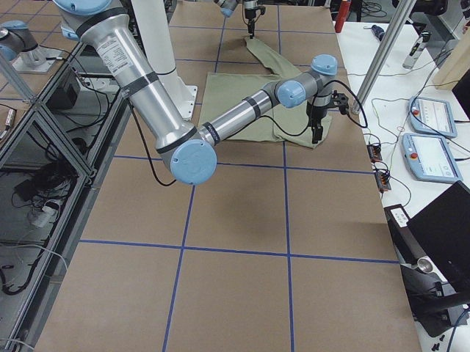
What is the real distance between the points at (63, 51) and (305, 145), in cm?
169.8
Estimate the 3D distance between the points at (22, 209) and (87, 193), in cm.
42.0
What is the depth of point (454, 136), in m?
1.477
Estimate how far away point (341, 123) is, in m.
1.400
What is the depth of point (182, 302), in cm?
91.6
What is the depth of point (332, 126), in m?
1.389
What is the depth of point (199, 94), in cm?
153.2
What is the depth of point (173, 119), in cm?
64.5
